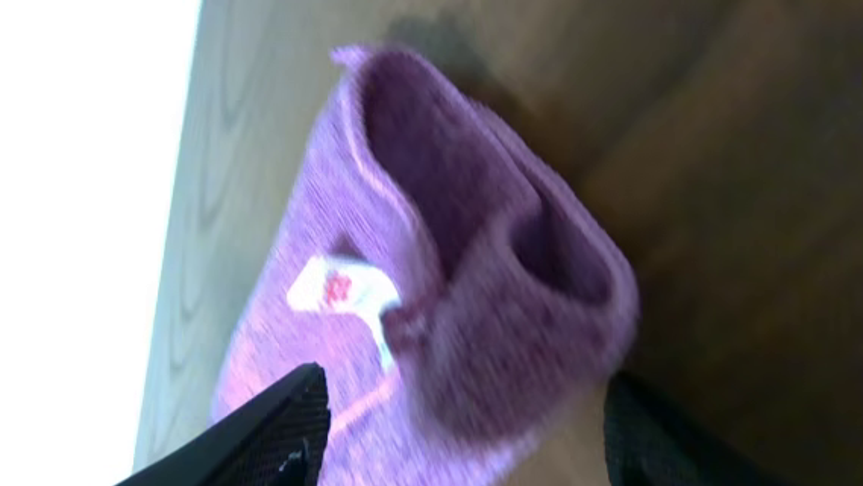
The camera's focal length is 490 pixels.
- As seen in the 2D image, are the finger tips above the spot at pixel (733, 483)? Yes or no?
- Yes
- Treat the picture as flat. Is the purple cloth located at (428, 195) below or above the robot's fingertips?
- Above
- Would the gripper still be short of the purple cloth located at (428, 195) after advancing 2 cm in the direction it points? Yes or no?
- Yes
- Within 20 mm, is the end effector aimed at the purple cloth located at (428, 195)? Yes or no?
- No
